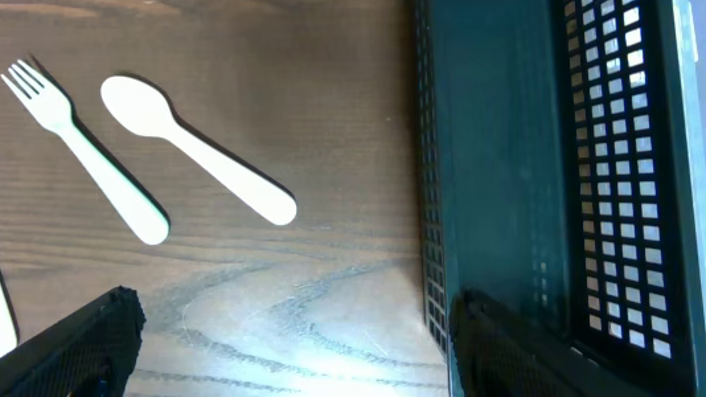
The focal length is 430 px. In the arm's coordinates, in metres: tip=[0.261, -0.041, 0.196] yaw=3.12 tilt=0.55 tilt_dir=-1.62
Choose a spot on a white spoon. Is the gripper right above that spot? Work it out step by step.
White spoon: pixel (134, 99)
Going straight down, the gripper lands at: (285, 236)
Gap right in the image ≈ -0.108 m
Gap up in the image ≈ 0.096 m
Image right, in the arm's axes = (cos(yaw), sin(yaw)) = (cos(3.12), sin(3.12)) = (-1.000, 0.022)
Image up, in the arm's axes = (-sin(yaw), cos(yaw)) = (-0.022, -1.000)
Move = gap right × image right + gap up × image up = -0.108 × (-1.000, 0.022) + 0.096 × (-0.022, -1.000) = (0.106, -0.098) m
Target = tip + move = (0.261, -0.041) + (0.106, -0.098) = (0.367, -0.139) m
Distance to move = √(0.106² + (-0.098)²) = 0.144 m
Lined up (within 0.02 m)? 0.144 ≥ 0.02, so no
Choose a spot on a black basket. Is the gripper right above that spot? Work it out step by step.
Black basket: pixel (566, 193)
Going straight down, the gripper lands at: (285, 236)
Gap right in the image ≈ 0.195 m
Gap up in the image ≈ 0.030 m
Image right, in the arm's axes = (cos(yaw), sin(yaw)) = (cos(3.12), sin(3.12)) = (-1.000, 0.022)
Image up, in the arm's axes = (-sin(yaw), cos(yaw)) = (-0.022, -1.000)
Move = gap right × image right + gap up × image up = 0.195 × (-1.000, 0.022) + 0.030 × (-0.022, -1.000) = (-0.196, -0.026) m
Target = tip + move = (0.261, -0.041) + (-0.196, -0.026) = (0.065, -0.067) m
Distance to move = √((-0.196)² + (-0.026)²) = 0.198 m
Lined up (within 0.02 m)? 0.198 ≥ 0.02, so no
